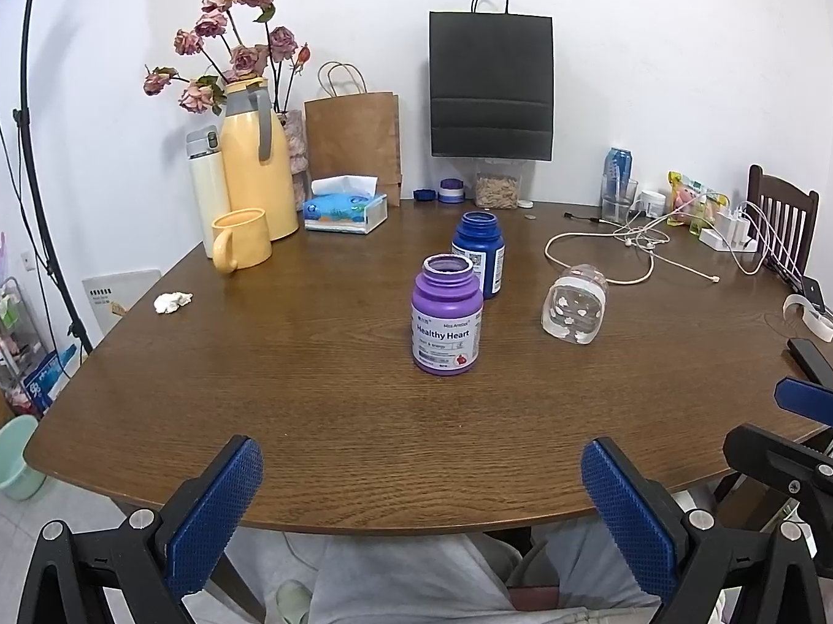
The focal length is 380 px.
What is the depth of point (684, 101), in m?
0.697
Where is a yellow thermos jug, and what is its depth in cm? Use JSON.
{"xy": [256, 160], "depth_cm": 55.7}
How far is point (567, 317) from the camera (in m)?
0.378
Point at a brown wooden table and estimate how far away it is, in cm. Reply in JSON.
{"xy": [301, 406], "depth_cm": 31.5}
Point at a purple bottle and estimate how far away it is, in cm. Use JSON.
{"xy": [446, 315], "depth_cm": 31.0}
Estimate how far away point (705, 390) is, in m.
0.313
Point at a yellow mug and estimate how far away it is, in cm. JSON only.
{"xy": [241, 238], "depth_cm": 53.0}
